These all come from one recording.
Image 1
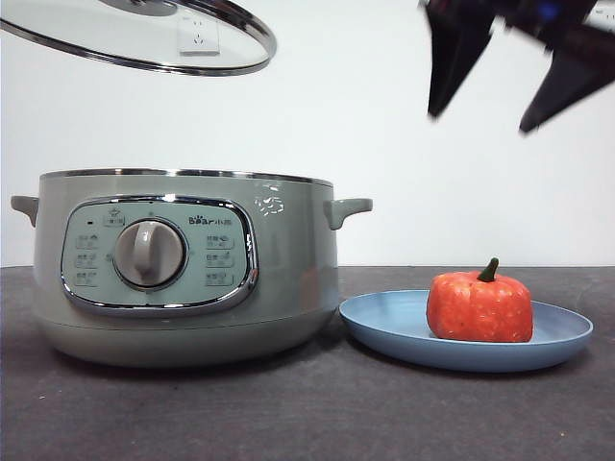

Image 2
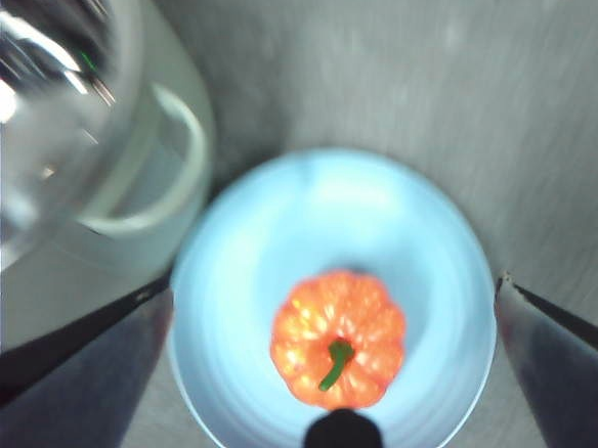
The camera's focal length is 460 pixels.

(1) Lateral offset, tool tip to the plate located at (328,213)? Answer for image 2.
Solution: About 5 millimetres to the left.
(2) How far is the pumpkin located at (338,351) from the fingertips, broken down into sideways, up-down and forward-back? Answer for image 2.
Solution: Should be 2 millimetres to the right, 87 millimetres down and 80 millimetres forward.
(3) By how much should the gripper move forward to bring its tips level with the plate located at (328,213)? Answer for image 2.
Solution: 180 millimetres.
